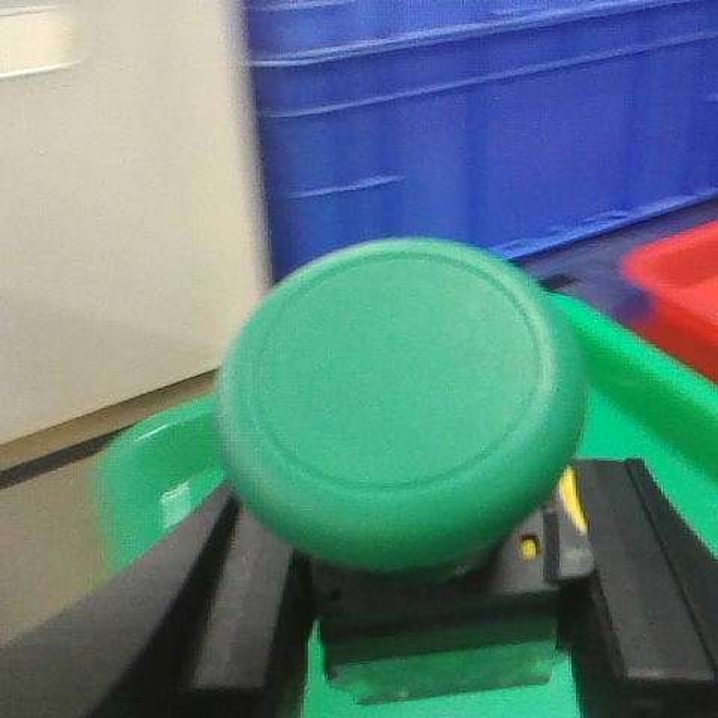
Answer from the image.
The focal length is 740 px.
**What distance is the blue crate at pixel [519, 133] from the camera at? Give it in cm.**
Approx. 49.9 centimeters.

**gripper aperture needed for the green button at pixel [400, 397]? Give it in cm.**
Approx. 3.6 centimeters.

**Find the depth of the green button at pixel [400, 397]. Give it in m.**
Approx. 0.071 meters.

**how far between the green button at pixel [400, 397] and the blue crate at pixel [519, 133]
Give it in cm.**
Approx. 45.3 centimeters.

